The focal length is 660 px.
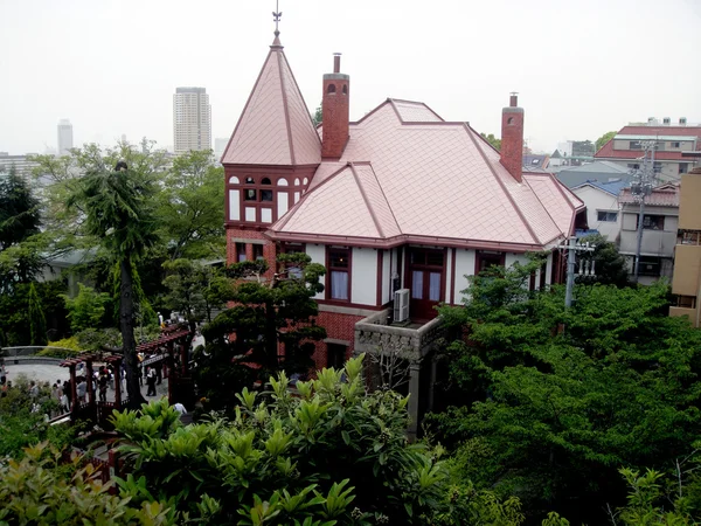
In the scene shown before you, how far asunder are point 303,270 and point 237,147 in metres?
7.70

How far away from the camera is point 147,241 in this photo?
835 inches

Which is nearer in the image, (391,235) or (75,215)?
(391,235)

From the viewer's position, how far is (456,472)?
13883mm

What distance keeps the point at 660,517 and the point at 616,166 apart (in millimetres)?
58750

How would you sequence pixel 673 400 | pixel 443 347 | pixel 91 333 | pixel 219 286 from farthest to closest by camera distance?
1. pixel 91 333
2. pixel 443 347
3. pixel 219 286
4. pixel 673 400

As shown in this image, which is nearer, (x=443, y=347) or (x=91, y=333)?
(x=443, y=347)

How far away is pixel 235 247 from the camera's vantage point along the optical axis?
86.2 ft

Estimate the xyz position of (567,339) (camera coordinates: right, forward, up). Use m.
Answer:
(6.20, 19.03, -2.19)

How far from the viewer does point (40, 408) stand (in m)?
20.8

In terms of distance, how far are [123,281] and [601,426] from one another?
1452 centimetres

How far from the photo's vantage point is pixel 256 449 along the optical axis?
8648 mm

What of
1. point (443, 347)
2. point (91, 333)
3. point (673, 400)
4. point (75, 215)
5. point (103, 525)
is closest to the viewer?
point (103, 525)

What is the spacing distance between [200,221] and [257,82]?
1536 centimetres

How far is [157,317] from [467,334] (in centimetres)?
1925

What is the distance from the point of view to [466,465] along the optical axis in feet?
48.3

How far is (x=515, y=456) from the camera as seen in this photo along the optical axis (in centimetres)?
1452

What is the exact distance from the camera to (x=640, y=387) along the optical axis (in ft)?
47.6

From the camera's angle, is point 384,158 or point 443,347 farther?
point 384,158

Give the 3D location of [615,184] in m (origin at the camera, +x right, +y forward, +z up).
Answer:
(19.84, 49.84, 5.91)

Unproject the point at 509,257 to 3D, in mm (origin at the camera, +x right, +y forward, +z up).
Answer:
(5336, 22250, 176)

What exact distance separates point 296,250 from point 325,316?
2.54 metres

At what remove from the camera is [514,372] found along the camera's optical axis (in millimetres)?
16453
